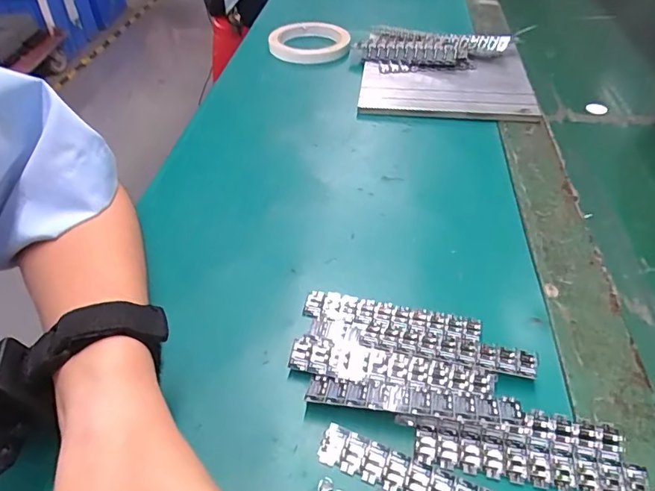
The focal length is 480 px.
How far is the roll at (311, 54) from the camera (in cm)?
60.9
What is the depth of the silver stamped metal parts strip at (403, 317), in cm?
30.0
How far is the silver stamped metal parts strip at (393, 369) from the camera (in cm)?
26.9
